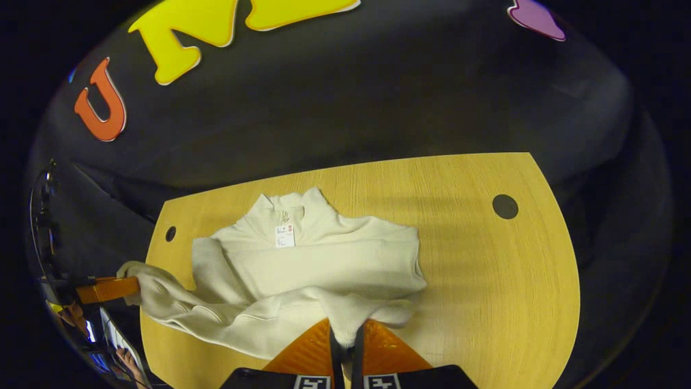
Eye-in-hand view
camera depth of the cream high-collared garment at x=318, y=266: 34.7 cm.
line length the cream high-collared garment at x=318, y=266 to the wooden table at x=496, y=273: 30.4 cm.
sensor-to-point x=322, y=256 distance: 35.6 cm.
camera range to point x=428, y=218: 36.8 cm.
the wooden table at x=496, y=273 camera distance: 27.6 cm.
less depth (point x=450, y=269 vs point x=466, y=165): Point x=450, y=269.
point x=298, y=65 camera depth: 27.4 cm.
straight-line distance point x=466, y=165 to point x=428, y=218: 17.3 cm.
